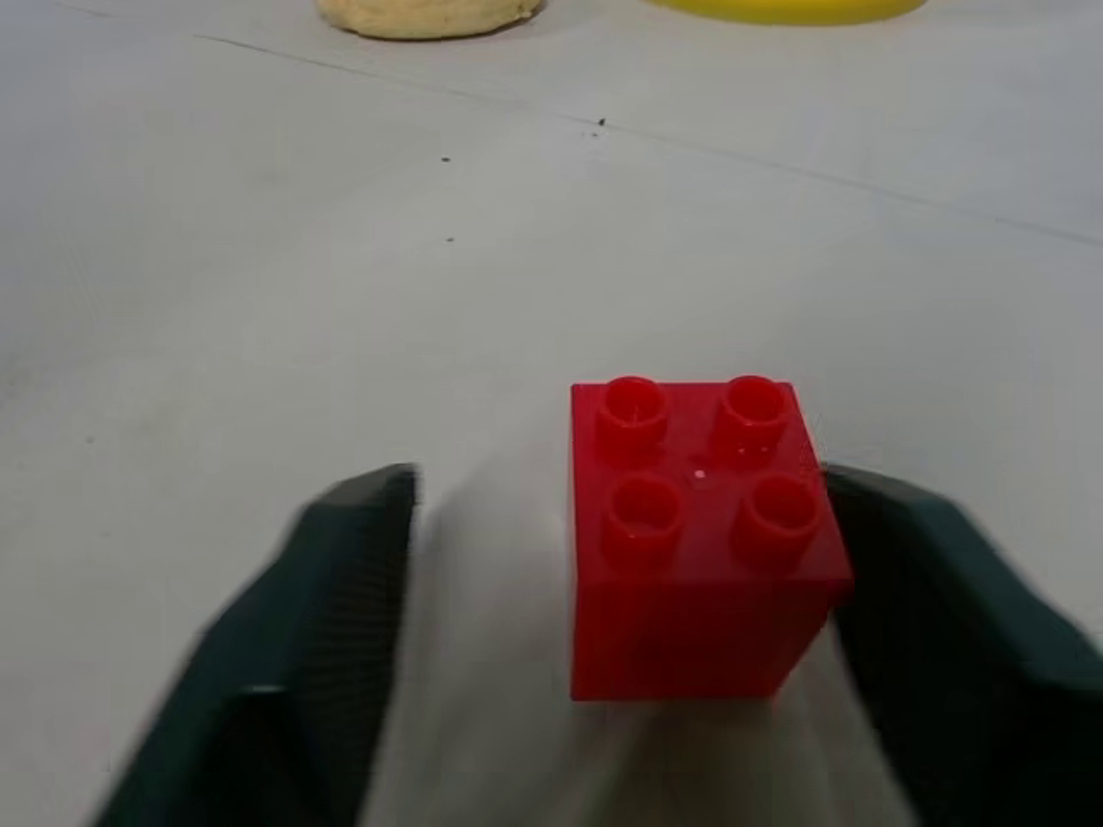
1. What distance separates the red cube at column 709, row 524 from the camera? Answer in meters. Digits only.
0.079
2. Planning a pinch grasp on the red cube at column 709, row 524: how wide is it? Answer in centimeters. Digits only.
3.0
